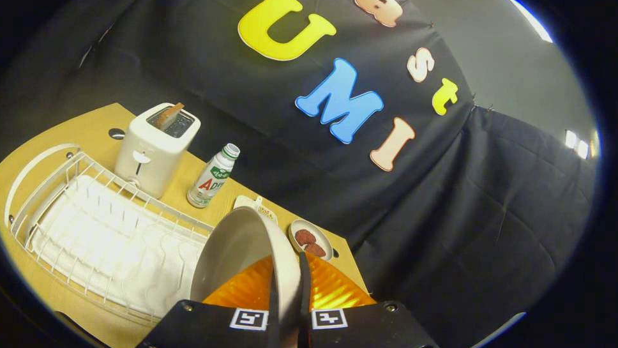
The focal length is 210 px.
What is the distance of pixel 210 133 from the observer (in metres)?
0.712

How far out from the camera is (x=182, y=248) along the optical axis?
326mm

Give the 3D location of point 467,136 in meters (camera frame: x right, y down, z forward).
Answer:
(1.031, -0.268, 1.044)

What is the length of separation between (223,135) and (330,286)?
758 mm

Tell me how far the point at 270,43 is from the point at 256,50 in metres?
0.058

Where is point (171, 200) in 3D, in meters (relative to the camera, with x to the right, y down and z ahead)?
(-0.312, 0.071, 0.400)

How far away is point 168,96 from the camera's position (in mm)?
562

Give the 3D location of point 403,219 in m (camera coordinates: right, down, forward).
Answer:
(0.546, 0.301, 1.097)

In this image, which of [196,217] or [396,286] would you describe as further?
[396,286]

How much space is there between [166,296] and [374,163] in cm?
102.3

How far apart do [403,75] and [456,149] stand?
2.102ft

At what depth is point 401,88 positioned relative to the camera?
880mm

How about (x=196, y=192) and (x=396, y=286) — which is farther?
(x=396, y=286)

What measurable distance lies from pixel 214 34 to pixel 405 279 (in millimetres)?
1493

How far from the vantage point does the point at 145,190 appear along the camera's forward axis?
1.068 feet

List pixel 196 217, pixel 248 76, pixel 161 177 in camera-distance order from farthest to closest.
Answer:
pixel 248 76 > pixel 196 217 > pixel 161 177

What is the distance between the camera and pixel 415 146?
3.496 feet

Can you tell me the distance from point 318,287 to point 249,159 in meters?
0.780

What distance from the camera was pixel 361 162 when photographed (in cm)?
99.9

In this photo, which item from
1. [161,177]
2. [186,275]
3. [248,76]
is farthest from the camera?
[248,76]

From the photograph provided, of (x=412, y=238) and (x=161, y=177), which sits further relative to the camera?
(x=412, y=238)

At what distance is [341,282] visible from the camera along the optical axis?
9.9cm

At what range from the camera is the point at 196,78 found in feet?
1.882
